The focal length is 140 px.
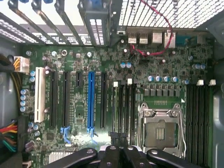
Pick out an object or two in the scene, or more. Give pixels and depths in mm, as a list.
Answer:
- metal processor socket [161,130]: 230 mm

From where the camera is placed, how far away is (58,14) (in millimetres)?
129

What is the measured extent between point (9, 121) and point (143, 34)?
0.812ft

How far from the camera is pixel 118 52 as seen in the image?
233 mm

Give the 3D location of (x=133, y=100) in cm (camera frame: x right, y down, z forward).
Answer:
(3.6, 2.4, 23.0)

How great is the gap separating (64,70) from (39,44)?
0.193 ft

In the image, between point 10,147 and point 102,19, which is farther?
point 10,147

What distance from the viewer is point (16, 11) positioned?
0.418 ft

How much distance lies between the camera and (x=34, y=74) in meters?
0.22

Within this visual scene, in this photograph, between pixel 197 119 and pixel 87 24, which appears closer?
pixel 87 24

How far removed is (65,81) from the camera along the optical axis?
0.22m

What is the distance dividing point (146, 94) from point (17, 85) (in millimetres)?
211

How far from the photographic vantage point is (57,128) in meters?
0.23

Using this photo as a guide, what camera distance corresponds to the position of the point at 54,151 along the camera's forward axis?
22.7cm

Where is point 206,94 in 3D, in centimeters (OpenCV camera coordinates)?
(16.0, 1.5, 23.2)

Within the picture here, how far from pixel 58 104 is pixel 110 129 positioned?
0.313 feet

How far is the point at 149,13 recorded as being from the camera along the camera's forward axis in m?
0.16

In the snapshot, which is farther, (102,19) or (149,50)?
(149,50)
